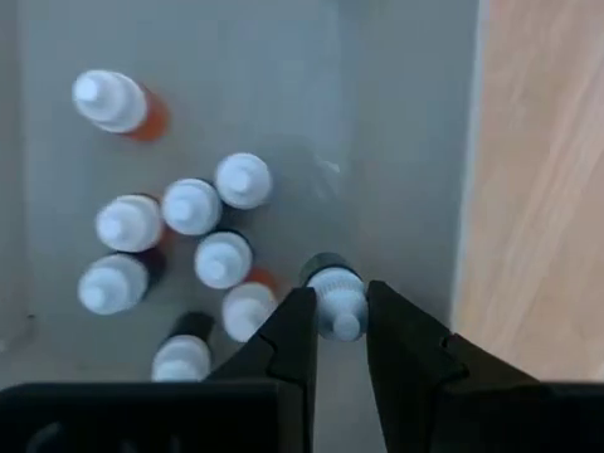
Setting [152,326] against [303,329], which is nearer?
[303,329]

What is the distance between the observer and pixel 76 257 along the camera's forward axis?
0.143 metres

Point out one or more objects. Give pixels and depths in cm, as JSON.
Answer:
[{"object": "small food coloring bottle", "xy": [332, 292], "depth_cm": 9.6}]

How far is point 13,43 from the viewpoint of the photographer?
0.444 feet

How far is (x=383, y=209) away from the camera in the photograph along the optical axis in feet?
0.453

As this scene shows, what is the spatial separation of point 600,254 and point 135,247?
0.657 feet

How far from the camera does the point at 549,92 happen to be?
0.177m

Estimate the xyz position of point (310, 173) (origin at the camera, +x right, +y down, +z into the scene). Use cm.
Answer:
(0.3, -1.8, 13.8)

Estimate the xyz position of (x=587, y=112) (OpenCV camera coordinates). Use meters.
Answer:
(0.126, -0.050, 0.180)

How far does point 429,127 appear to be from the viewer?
13.5 centimetres

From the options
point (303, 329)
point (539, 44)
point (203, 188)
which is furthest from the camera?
point (539, 44)

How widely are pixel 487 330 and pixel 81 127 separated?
18.4 cm

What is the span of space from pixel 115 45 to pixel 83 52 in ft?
0.036

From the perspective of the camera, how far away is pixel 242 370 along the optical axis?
0.199ft

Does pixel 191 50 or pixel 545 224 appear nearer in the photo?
pixel 191 50

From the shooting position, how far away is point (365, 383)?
0.138m

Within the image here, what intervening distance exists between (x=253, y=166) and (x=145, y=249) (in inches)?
1.93

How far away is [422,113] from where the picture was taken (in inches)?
5.29
